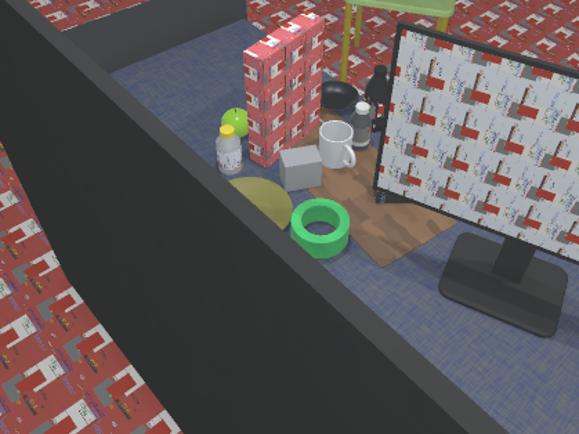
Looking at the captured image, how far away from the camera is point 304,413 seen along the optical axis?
64.1cm

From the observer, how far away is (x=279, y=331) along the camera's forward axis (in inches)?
22.25

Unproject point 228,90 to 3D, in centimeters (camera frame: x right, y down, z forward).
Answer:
(-15.5, -32.3, 146.9)

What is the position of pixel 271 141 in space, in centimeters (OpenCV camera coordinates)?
(-3.8, -16.3, 124.0)

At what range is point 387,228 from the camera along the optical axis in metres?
1.167

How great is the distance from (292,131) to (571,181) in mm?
629

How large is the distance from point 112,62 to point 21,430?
985 mm

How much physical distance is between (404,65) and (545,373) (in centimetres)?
56.8

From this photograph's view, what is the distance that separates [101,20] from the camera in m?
1.416

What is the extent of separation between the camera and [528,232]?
3.146 feet

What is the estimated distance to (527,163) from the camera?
0.864 meters

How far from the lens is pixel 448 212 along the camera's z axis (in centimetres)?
101.8

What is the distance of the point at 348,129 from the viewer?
1263mm

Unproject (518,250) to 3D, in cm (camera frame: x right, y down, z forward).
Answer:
(41.1, 6.1, 101.2)

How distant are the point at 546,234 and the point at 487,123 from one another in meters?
0.233

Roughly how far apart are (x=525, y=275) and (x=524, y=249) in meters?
0.100

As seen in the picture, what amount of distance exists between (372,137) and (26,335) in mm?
1177

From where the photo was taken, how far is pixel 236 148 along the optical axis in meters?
1.224
